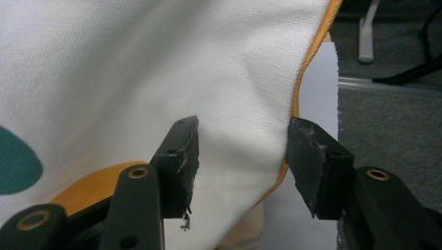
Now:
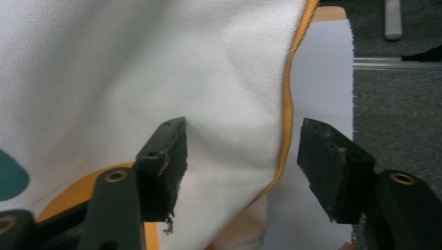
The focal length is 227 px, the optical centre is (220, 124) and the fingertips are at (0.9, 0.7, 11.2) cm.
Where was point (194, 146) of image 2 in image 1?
[204, 146]
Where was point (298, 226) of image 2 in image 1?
[291, 230]
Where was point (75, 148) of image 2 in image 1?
[89, 145]
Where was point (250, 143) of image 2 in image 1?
[258, 146]
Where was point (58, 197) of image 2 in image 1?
[62, 193]
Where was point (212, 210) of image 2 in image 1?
[218, 212]
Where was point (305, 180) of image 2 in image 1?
[292, 178]
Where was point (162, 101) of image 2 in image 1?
[179, 101]
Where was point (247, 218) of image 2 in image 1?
[247, 223]
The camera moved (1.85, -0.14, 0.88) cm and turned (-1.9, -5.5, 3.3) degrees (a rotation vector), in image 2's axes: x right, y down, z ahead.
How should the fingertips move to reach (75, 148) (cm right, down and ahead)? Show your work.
Same point in image 1: (89, 145)
Lens distortion: small
Without the rotation = (89, 145) rotated by (1.9, 5.5, -3.3) degrees = (118, 143)
Shift in x = 118 − 75 = 43 px
Pixels from centre = 118 − 220 = -102 px
Depth = (focal length × move right − pixels from centre × move ahead) ÷ shift = (227 × 1.85 − (-102) × 0.88) ÷ 43 = (419.95 − (-89.76)) ÷ 43 = 509.71 ÷ 43 = 11.9 cm
Right of the camera = (x − centre x) × depth ÷ focal length = (75 − 220) × 11.9 ÷ 227 = -7.6 cm
Down from the camera = (y − centre y) × depth ÷ focal length = (148 − 124) × 11.9 ÷ 227 = 1.3 cm
From the fingertips = (right, down, depth) − fingertips = (-7.6, 1.3, 11.9) − (0.9, 0.7, 11.2) = (-8.5, 0.6, 0.7) cm
If I closed now, would that point be between the fingertips? no
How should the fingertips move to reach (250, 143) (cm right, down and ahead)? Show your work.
Same point in image 1: (258, 146)
Lens distortion: small
Without the rotation = (258, 146) rotated by (1.9, 5.5, -3.3) degrees = (282, 136)
Shift in x = 282 − 250 = 32 px
Pixels from centre = 282 − 220 = 62 px
Depth = (focal length × move right − pixels from centre × move ahead) ÷ shift = (227 × 1.85 − 62 × 0.88) ÷ 32 = (419.95 − 54.56) ÷ 32 = 365.39 ÷ 32 = 11.4 cm
Right of the camera = (x − centre x) × depth ÷ focal length = (250 − 220) × 11.4 ÷ 227 = 1.5 cm
Down from the camera = (y − centre y) × depth ÷ focal length = (143 − 124) × 11.4 ÷ 227 = 1.0 cm
From the fingertips = (right, down, depth) − fingertips = (1.5, 1.0, 11.4) − (0.9, 0.7, 11.2) = (0.6, 0.3, 0.2) cm
If I closed now, would that point be between the fingertips? yes
